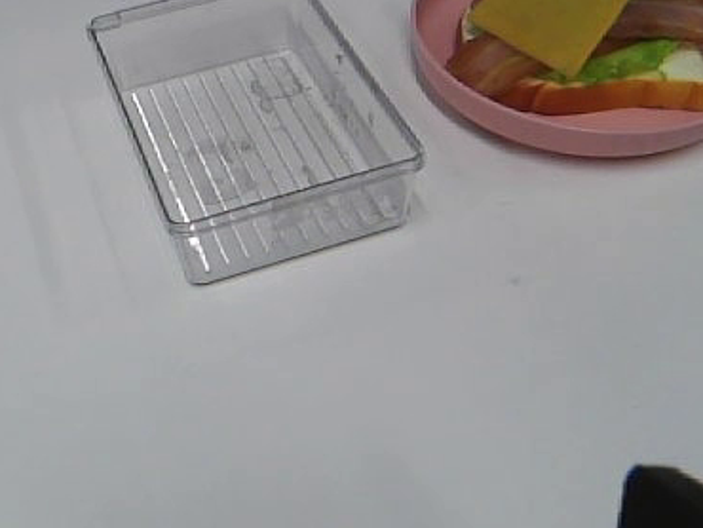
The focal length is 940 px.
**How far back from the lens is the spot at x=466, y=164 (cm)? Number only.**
53.5

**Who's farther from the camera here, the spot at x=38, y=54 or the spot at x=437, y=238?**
spot at x=38, y=54

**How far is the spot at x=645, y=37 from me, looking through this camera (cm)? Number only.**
56.5

